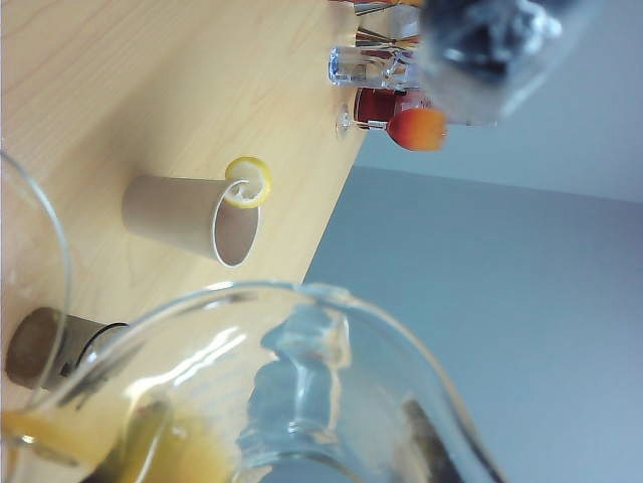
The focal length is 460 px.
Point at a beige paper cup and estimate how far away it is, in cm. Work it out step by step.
Pixel: (184, 213)
Endpoints: (130, 186), (257, 231)
Size in pixels = √((257 - 130)² + (231 - 186)²) = 135 px
Physical size ≈ 11.1 cm
Distance from the camera = focal length · physical size / size in pixels = 460 · 11.1 / 135 = 37.8 cm
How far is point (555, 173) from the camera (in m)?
2.31
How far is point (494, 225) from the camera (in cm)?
229.3
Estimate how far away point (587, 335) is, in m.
1.84
